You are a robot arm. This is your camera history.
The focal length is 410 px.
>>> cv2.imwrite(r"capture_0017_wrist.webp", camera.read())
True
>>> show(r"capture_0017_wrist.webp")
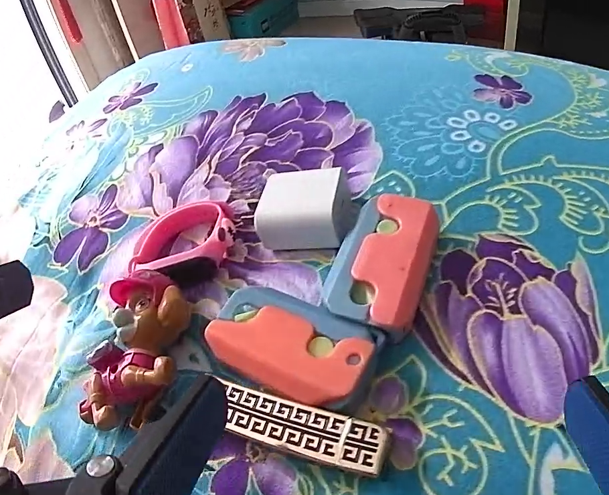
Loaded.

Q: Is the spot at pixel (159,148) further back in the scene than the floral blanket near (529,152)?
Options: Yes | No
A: Yes
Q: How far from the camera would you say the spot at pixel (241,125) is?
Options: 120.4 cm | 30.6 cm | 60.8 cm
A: 30.6 cm
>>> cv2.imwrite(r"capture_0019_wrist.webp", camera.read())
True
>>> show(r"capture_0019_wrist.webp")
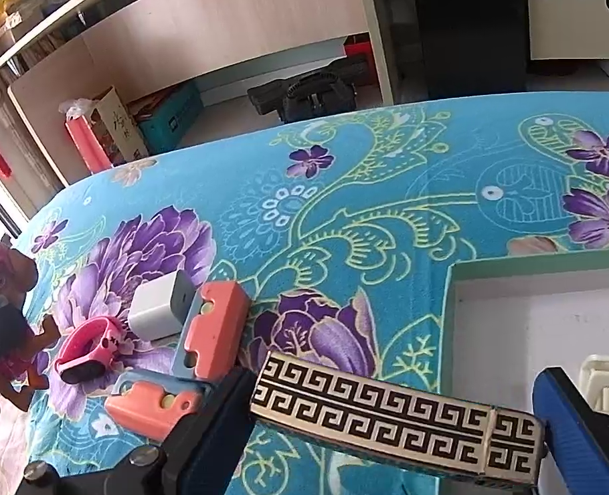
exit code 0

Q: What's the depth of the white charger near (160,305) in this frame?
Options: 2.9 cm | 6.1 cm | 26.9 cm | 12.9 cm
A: 26.9 cm
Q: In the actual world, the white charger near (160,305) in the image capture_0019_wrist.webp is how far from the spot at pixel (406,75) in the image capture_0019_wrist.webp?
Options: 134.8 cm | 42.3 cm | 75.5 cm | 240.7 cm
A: 134.8 cm
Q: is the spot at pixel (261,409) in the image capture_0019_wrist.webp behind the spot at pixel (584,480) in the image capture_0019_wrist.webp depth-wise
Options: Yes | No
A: Yes
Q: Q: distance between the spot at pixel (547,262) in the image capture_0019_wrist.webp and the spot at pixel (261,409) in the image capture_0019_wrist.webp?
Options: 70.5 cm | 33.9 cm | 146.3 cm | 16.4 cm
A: 16.4 cm
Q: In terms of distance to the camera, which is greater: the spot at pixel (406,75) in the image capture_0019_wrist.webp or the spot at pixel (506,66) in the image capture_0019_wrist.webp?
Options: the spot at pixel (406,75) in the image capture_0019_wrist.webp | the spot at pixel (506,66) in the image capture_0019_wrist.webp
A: the spot at pixel (406,75) in the image capture_0019_wrist.webp
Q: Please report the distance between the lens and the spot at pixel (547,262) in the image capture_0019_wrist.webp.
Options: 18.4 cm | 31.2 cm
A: 18.4 cm
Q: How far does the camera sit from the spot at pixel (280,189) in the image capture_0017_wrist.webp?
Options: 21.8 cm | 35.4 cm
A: 21.8 cm
